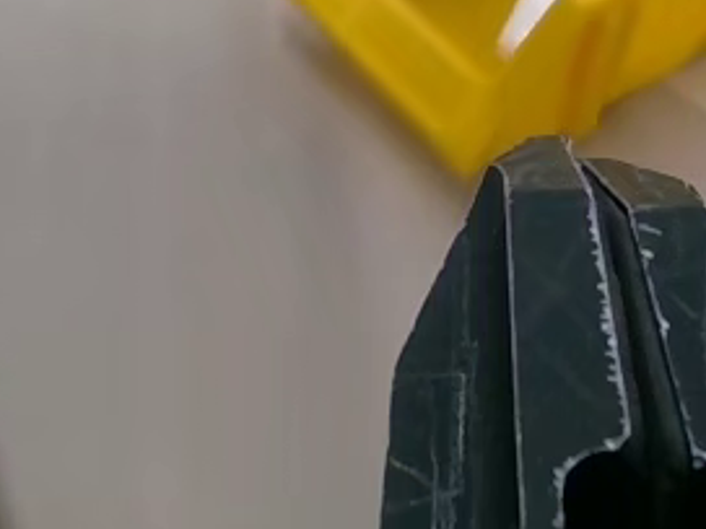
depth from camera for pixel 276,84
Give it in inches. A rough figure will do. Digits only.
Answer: 14
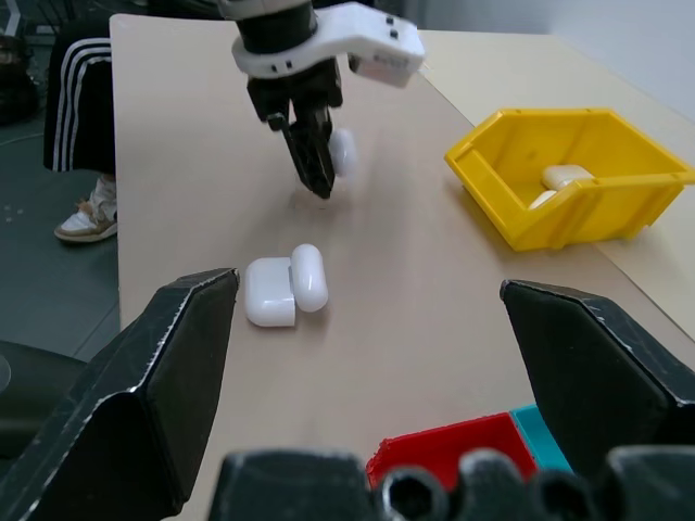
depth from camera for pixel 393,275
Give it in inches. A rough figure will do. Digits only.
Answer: 12
